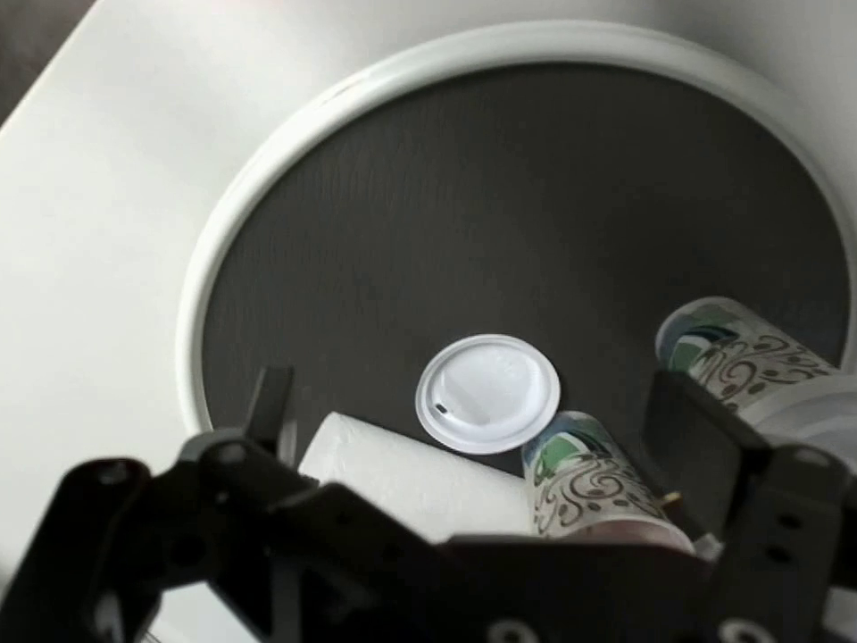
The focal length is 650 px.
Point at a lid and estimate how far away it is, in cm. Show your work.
Position in the image: (488, 389)
Edge pixels: (415, 399), (560, 388)
Apparent size = √((560 - 415)² + (399 - 388)²) = 145 px
True size ≈ 9.4 cm
Depth = focal length × true size / apparent size = 650 × 9.4 / 145 = 42.1 cm
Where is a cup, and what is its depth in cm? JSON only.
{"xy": [592, 501], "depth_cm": 36.1}
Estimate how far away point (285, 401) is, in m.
0.138
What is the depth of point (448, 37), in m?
0.352
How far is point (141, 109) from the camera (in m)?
0.383
